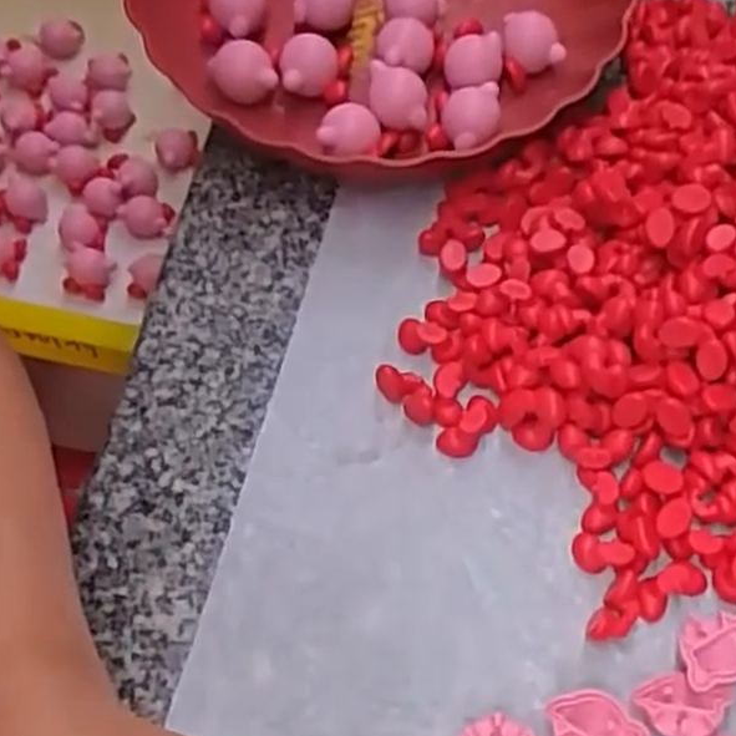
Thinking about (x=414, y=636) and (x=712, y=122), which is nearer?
(x=414, y=636)

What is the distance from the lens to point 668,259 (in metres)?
0.424

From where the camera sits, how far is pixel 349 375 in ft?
1.392

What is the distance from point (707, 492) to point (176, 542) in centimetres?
22.2

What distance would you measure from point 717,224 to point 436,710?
242 millimetres

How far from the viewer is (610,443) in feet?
1.276

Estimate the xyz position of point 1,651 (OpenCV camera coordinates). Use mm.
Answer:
(-94, 74, 248)

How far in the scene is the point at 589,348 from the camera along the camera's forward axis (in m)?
0.390

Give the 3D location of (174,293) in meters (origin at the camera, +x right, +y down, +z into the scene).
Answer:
(-0.088, -0.033, 0.451)

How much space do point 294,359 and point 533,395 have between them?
109 millimetres

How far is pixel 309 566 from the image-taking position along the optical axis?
0.385 metres

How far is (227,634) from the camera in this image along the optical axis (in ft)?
1.221

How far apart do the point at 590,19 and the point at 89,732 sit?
1.427ft

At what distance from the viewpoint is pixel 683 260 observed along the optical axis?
41.7 cm

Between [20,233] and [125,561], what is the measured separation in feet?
1.469

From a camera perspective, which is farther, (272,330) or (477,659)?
(272,330)

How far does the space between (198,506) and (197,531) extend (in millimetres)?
11

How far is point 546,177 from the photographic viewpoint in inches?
18.04

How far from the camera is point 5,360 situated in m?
0.352

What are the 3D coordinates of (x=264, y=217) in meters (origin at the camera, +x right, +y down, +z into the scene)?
(-0.048, -0.071, 0.471)

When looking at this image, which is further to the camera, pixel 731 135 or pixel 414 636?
pixel 731 135
